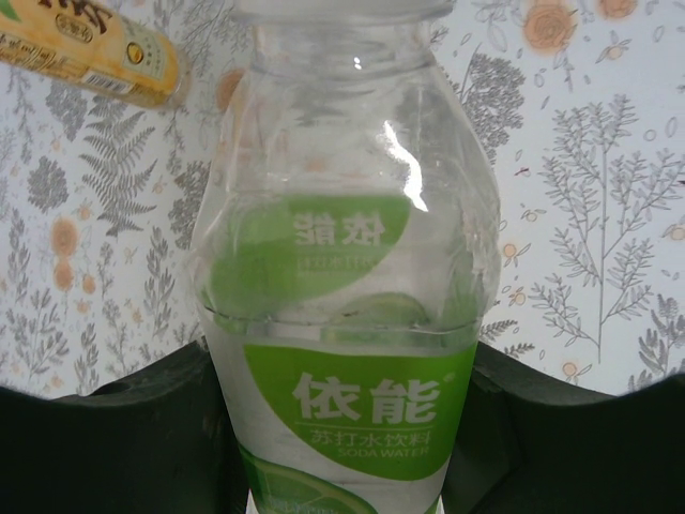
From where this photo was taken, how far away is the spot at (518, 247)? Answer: 28.6 cm.
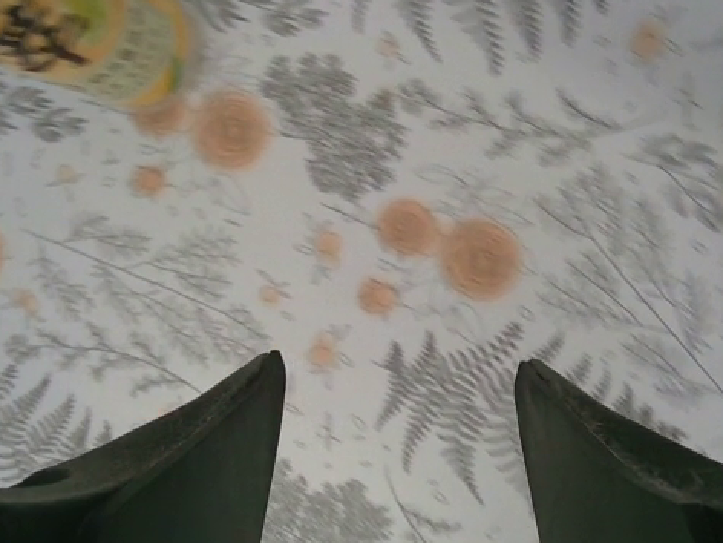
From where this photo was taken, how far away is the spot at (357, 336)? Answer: 32.0 cm.
